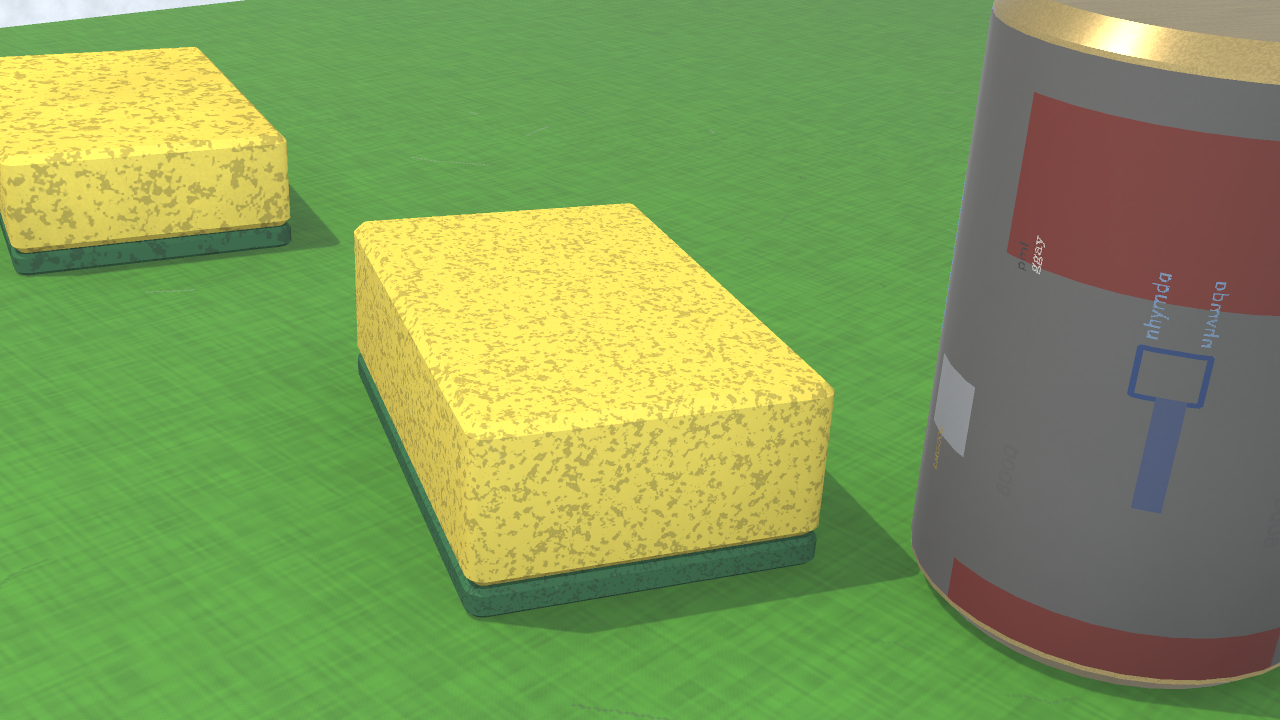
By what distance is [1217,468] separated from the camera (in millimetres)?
223

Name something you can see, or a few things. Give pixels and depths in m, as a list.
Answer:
- sponge (134, 161): 0.383 m

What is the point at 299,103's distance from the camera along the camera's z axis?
0.55 meters

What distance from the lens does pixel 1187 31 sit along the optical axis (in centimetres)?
20.3

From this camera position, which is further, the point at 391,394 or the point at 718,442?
the point at 391,394

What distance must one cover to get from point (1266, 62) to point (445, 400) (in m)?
0.14

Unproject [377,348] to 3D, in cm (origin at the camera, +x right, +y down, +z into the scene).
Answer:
(-5.7, -0.2, 31.0)

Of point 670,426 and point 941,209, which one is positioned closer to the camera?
point 670,426

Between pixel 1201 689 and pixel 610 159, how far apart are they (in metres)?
0.31

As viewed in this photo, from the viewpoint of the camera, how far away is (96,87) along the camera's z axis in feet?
1.42

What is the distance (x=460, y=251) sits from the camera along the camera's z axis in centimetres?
31.0

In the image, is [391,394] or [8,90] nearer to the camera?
[391,394]

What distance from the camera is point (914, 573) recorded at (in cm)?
27.4

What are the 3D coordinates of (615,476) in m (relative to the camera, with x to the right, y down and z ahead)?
(-0.004, 0.020, 0.250)

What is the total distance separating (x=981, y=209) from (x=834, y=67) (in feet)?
1.42

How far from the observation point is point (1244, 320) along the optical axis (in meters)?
0.21

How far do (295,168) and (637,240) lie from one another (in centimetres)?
19.6

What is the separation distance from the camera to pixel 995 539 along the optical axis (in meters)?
0.24
